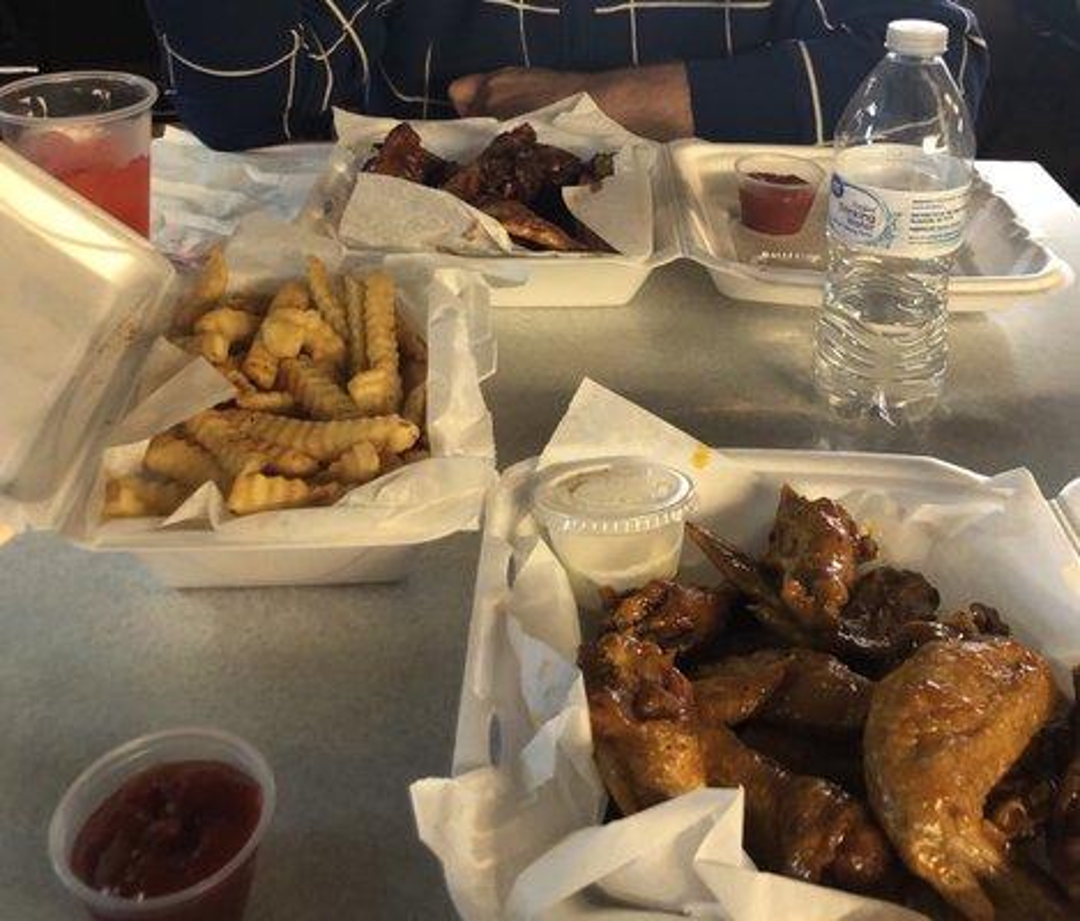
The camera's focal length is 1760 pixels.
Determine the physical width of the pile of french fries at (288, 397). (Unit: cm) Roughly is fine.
Around 15cm across.
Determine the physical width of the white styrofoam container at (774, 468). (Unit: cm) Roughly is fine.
Around 25cm across.
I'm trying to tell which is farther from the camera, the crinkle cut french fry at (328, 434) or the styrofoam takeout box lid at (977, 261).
The styrofoam takeout box lid is further away.
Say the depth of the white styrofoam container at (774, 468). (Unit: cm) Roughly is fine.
It's about 70cm away.
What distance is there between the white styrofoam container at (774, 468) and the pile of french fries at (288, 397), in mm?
I'd say 203mm.
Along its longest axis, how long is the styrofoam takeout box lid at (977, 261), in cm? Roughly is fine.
Approximately 20cm.
